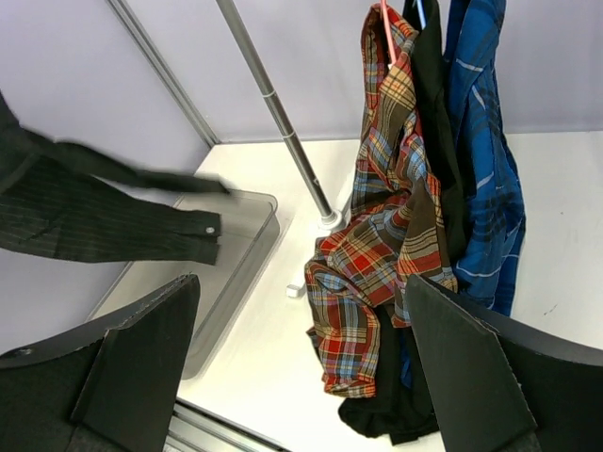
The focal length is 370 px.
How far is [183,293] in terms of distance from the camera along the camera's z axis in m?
0.129

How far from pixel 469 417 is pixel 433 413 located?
18.04 inches

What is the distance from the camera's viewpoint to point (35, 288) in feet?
2.683

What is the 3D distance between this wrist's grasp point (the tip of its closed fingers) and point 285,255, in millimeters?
648

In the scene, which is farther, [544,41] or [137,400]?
[544,41]

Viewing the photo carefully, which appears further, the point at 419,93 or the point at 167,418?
the point at 419,93

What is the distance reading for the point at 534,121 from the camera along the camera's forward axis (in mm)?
765

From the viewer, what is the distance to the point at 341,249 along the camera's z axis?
0.514m

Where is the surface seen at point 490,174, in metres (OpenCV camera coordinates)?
(0.143, -0.043, 0.283)

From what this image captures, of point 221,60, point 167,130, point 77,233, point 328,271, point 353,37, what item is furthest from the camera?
point 167,130

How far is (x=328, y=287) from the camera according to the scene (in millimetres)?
520

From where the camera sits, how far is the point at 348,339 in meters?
0.580

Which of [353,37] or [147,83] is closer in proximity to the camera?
[353,37]

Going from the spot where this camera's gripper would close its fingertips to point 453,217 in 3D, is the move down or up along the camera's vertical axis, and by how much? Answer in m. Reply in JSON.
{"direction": "up", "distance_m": 0.029}

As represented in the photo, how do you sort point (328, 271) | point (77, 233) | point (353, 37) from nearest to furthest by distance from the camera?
point (328, 271)
point (77, 233)
point (353, 37)

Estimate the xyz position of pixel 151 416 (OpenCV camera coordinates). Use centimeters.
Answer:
(-4.3, 5.2, 10.2)

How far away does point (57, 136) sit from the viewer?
0.826m

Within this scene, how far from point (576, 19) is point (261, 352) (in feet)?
2.553

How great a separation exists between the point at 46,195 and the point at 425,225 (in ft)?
1.770

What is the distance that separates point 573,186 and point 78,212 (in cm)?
84.9

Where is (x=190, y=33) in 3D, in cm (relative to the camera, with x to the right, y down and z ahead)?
(-28.3, -48.7, 90.5)

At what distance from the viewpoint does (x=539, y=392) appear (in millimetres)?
65

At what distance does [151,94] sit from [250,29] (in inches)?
14.36

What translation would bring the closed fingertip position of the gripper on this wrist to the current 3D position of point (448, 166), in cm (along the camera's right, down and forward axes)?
(12.3, -7.3, 16.1)

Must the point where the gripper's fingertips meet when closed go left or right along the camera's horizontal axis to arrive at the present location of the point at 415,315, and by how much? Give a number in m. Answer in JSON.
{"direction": "right", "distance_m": 0.043}

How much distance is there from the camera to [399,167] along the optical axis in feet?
1.092

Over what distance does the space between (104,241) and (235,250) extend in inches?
11.31
